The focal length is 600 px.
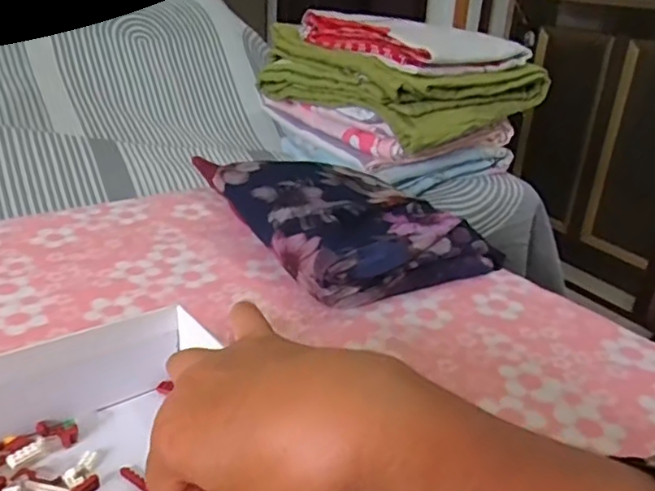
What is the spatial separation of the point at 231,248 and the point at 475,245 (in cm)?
24.5

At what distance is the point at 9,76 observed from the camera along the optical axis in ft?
3.938

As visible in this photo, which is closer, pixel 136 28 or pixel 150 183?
pixel 150 183

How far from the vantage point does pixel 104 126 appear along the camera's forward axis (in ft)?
4.074

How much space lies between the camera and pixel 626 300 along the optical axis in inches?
82.36

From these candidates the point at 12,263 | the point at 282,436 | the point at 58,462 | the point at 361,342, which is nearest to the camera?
the point at 282,436

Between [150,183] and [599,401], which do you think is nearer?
[599,401]

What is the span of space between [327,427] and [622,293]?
7.113 ft

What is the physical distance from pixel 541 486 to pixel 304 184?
1.459 feet

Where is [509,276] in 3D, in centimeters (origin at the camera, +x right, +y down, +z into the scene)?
(17.6, 3.0, 58.3)

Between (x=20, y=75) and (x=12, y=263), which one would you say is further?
(x=20, y=75)

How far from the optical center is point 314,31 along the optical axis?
1.262 meters

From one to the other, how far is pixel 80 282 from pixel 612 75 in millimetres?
1955

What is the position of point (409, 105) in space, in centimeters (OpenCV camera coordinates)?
(14.3, -24.3, 104.3)

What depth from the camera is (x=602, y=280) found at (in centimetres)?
220.6

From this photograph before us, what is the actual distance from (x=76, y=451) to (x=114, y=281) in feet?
0.703

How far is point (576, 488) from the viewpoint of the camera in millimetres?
241

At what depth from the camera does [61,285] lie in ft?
1.735

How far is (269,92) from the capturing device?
1.308 meters

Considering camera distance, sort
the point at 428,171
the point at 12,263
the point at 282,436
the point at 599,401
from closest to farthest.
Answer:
the point at 282,436 < the point at 599,401 < the point at 12,263 < the point at 428,171

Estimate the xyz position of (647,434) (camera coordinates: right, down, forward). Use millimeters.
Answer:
(212, 125, 398)

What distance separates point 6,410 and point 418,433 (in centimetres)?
26.8

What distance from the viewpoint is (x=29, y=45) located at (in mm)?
1277
